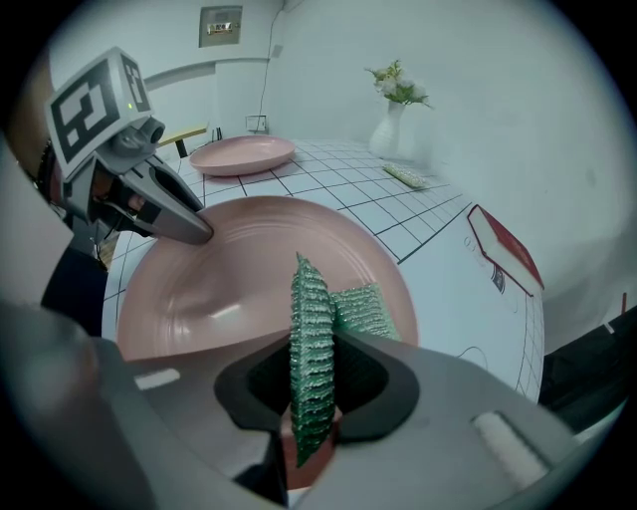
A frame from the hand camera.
In this image, point [290, 269] is behind point [249, 335] by roughly 4 cm.
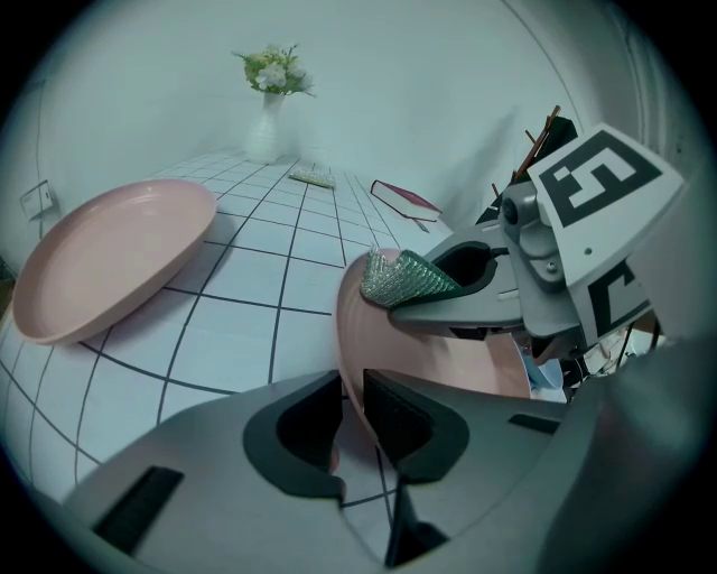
In this image, point [401, 368] is behind point [482, 339] by roughly 4 cm.
